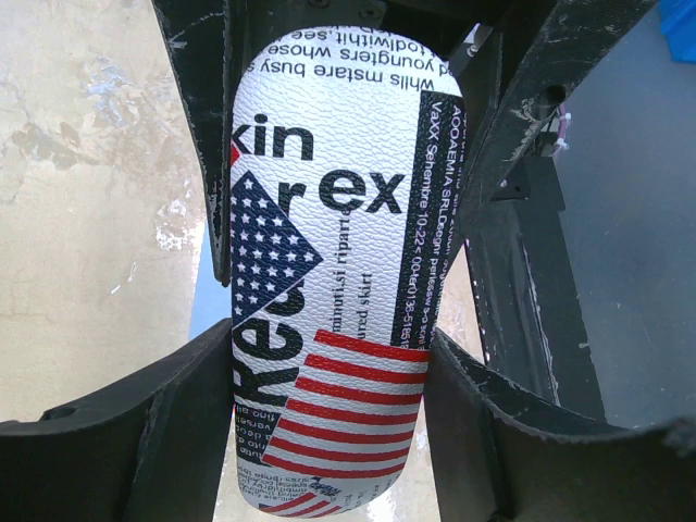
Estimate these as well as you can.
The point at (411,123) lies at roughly 103 mm from the camera.
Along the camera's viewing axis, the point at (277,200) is 103 mm out.
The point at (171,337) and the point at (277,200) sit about 292 mm from each other.
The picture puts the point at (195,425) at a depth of 100 mm.
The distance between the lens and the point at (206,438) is 109 mm.
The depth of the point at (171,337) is 351 mm.
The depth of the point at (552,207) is 459 mm.
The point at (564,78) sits 104 mm from the camera.
